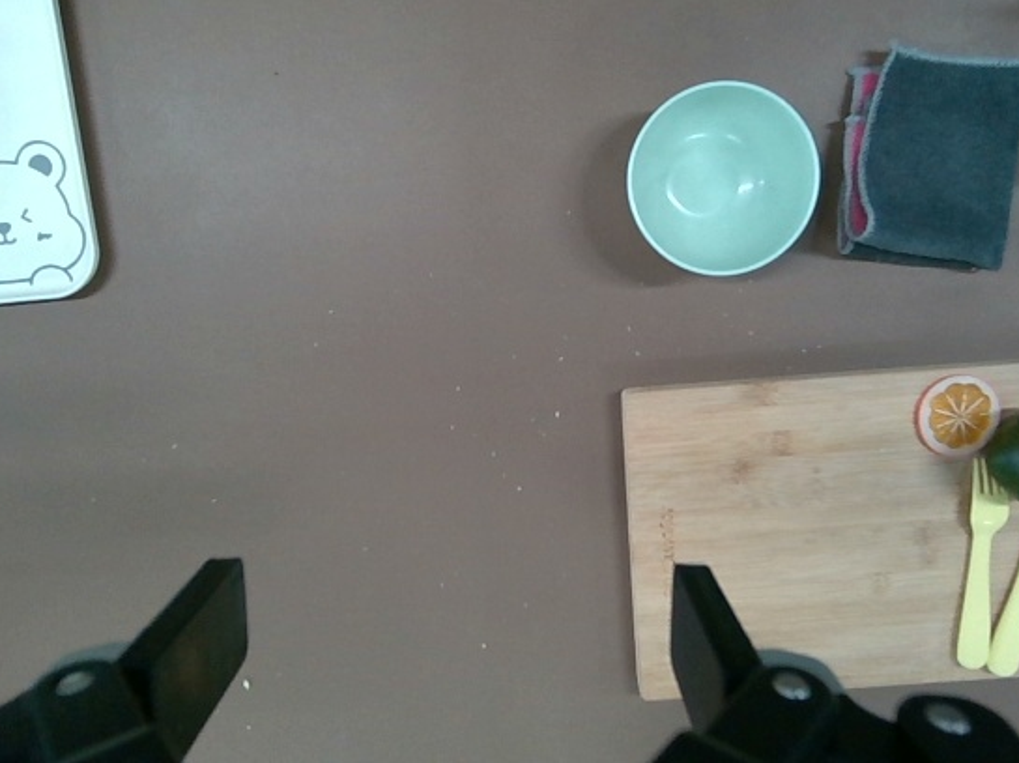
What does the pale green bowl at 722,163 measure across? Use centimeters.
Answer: 11.9 centimeters.
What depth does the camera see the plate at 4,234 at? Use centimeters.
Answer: 51.6 centimeters.
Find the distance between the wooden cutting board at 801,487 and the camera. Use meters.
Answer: 0.517 meters.
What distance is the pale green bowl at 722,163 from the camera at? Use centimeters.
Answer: 48.8 centimeters.
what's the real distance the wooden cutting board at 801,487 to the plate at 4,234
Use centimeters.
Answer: 60.1 centimeters.
